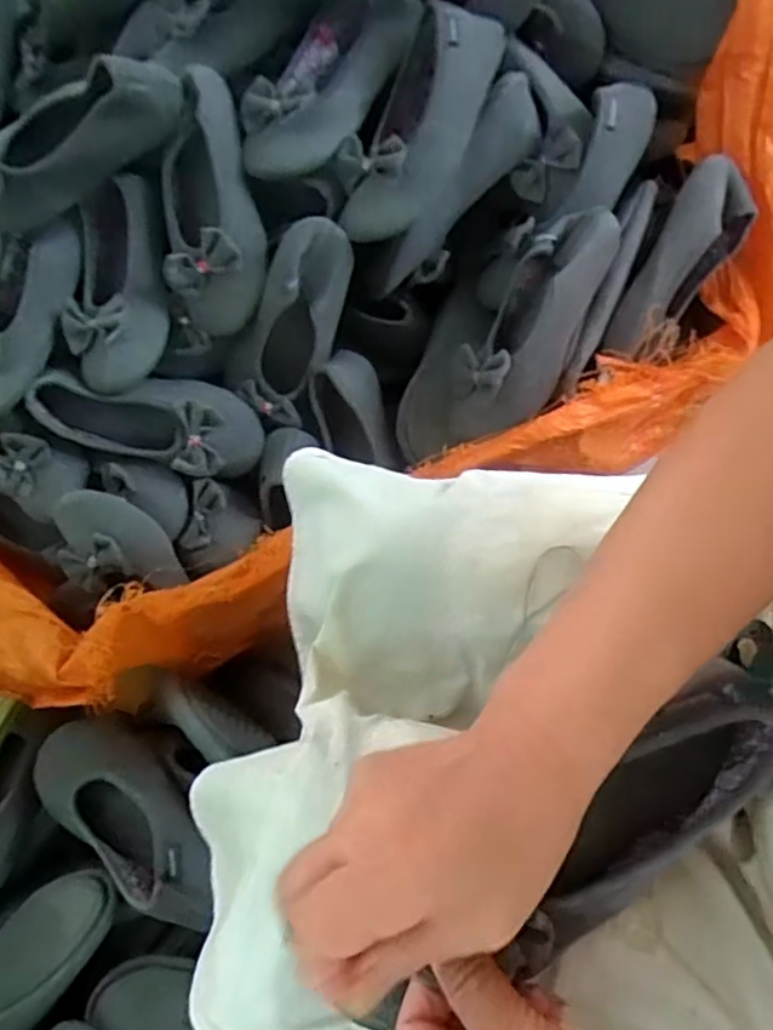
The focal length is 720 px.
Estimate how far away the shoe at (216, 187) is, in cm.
69.8
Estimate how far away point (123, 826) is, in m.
0.611
